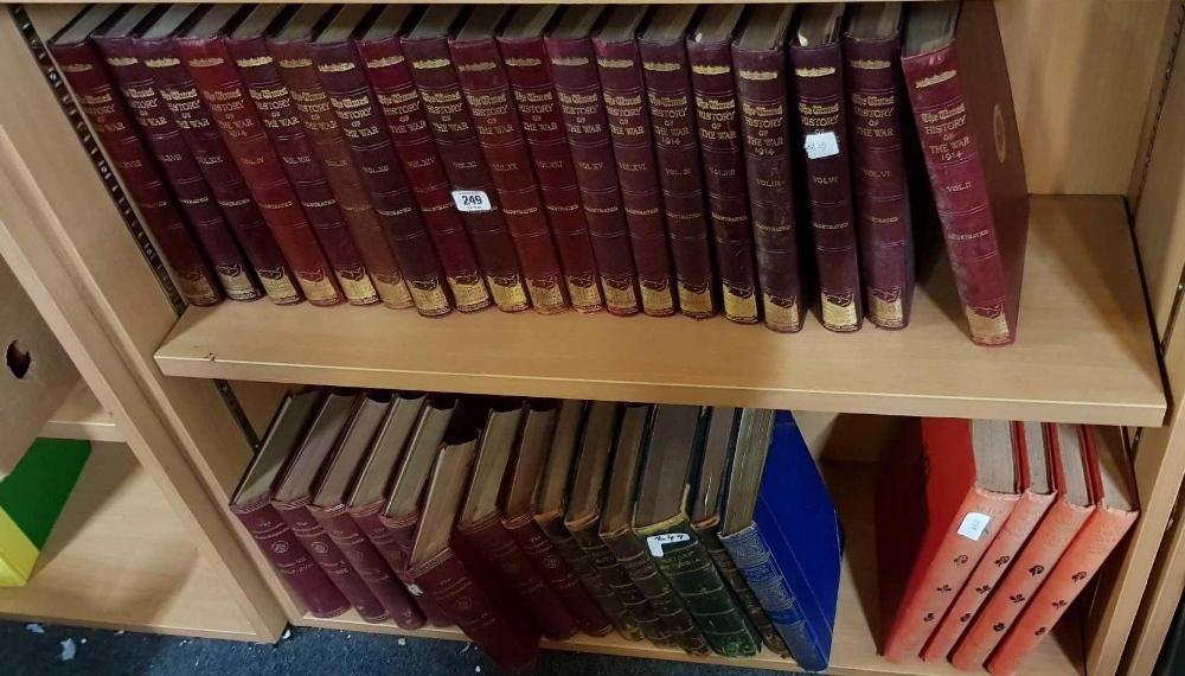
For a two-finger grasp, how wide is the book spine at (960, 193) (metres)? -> Approximately 0.05 metres.
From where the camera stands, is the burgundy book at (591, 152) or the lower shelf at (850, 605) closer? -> Closer: the burgundy book
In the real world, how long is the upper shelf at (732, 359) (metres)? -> Roughly 1.00 metres at its longest.
